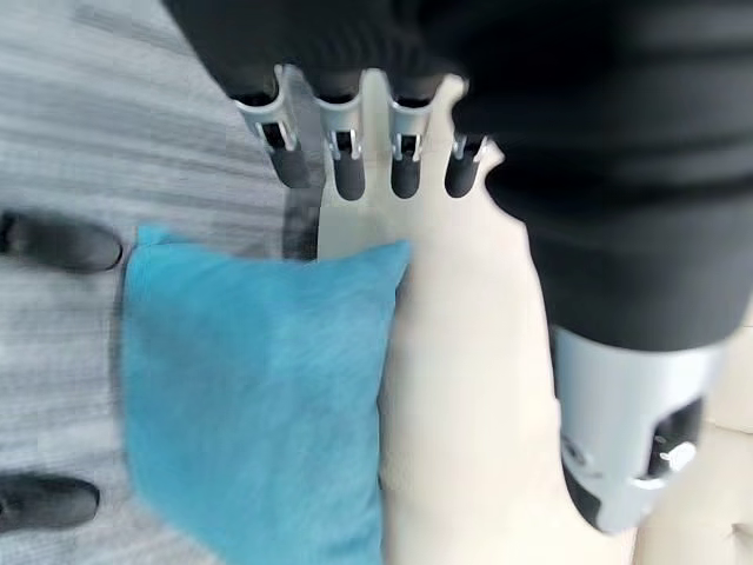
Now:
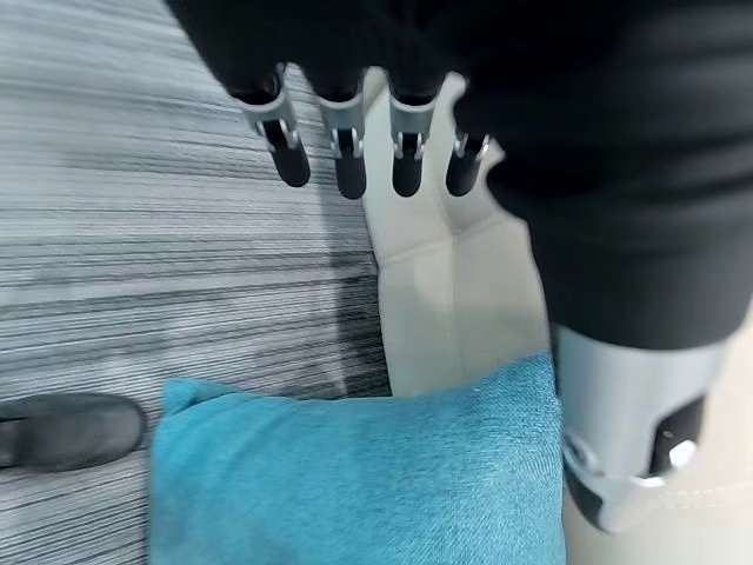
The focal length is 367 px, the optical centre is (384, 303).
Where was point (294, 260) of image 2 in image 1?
[257, 154]
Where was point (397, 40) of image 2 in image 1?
on the gripper
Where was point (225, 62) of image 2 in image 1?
on the gripper
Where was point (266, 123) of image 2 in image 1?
on the gripper
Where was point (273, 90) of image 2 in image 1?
on the gripper
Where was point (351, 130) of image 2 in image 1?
on the gripper
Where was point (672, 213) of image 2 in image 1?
on the gripper
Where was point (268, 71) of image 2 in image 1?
on the gripper
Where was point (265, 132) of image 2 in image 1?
on the gripper
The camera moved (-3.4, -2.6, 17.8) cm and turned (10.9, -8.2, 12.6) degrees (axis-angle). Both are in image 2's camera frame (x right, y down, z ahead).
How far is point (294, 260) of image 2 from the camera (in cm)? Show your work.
In image 1: (257, 154)
Lens distortion: small
With the camera's turn undone = (257, 154) rotated by (-10.9, 8.2, -12.6) degrees = (299, 257)
Parallax in x = 299 − 294 = 5 px, too small to triangulate
Depth by eye ≈ 53.6 cm
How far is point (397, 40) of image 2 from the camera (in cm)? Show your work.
In image 1: it moves with the camera, so can't triangulate
Depth by eye ≈ 6.3 cm
